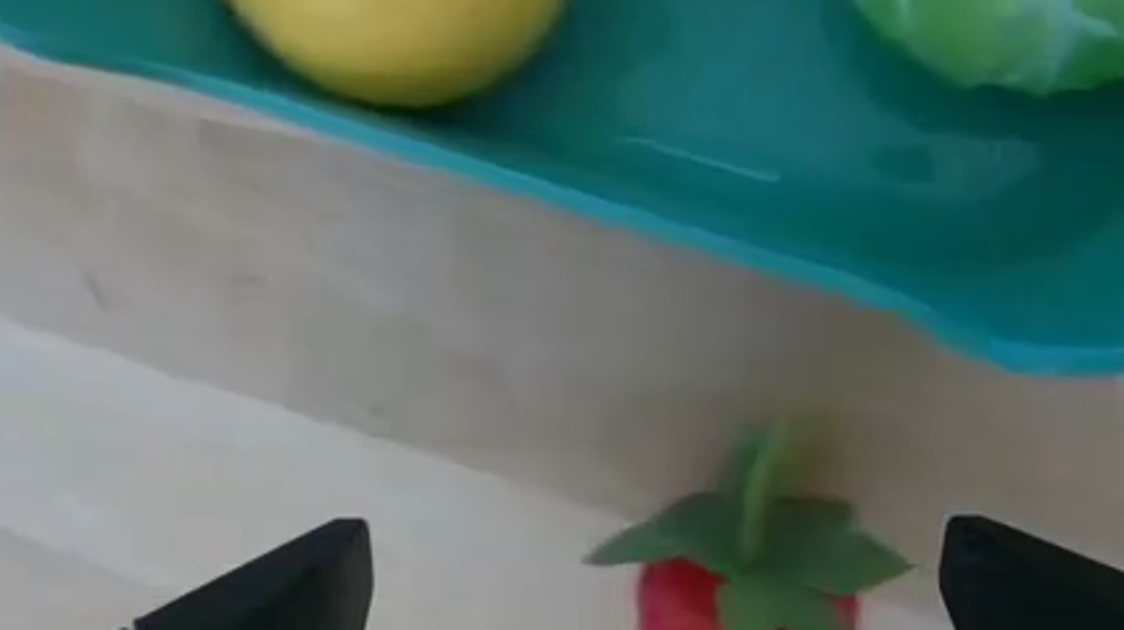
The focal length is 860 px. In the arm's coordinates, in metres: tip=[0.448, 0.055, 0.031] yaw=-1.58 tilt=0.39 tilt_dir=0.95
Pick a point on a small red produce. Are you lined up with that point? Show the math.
Small red produce: at (745, 628)
Spot straight below the gripper: (681, 545)
Offset right in the picture ≈ 0.010 m
Offset up in the picture ≈ -0.008 m
Picture right, in the arm's axes = (cos(yaw), sin(yaw)) = (cos(-1.58), sin(-1.58)) = (-0.009, -1.000)
Picture up, in the arm's axes = (-sin(yaw), cos(yaw)) = (1.000, -0.009)
Move = offset right × picture right + offset up × picture up = 0.010 × (-0.009, -1.000) + (-0.008) × (1.000, -0.009) = (-0.008, -0.010) m
New position = tip + move = (0.448, 0.055) + (-0.008, -0.010) = (0.440, 0.045) m
Distance to move = √((-0.008)² + (-0.010)²) = 0.013 m
Lined up (within 0.02 m)? 0.013 < 0.02, so yes
